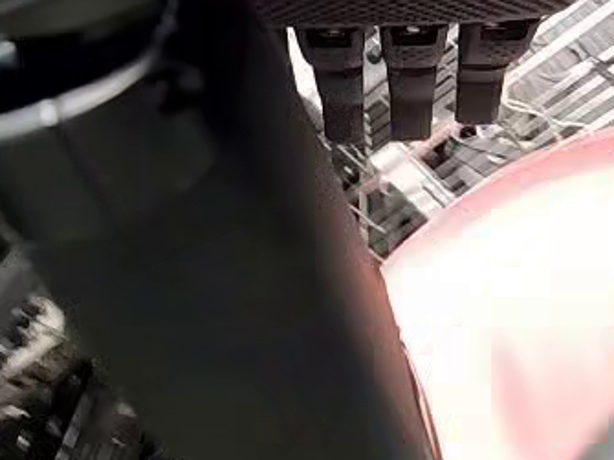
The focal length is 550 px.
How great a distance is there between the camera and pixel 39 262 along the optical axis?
0.194 ft

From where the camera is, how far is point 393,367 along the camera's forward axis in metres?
0.079

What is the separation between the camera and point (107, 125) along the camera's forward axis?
51 mm

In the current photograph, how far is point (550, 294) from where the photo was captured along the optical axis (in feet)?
0.813

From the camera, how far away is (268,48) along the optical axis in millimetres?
61

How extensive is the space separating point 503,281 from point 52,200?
0.257 metres

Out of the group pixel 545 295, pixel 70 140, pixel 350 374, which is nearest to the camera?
pixel 70 140

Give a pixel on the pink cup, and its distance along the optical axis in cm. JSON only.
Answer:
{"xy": [611, 290], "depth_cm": 22.0}

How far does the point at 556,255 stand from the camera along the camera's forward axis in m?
0.261

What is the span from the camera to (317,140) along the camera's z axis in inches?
2.65

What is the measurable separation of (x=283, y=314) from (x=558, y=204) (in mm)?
252

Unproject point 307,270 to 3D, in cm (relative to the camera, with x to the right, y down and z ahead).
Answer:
(0.0, 0.5, 6.5)

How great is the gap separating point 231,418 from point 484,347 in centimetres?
21.2

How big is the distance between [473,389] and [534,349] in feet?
0.108

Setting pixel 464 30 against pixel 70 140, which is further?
pixel 464 30

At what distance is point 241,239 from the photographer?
0.060 m

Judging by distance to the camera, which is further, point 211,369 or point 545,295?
point 545,295

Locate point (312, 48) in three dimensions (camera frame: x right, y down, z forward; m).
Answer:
(0.001, -0.043, 0.127)
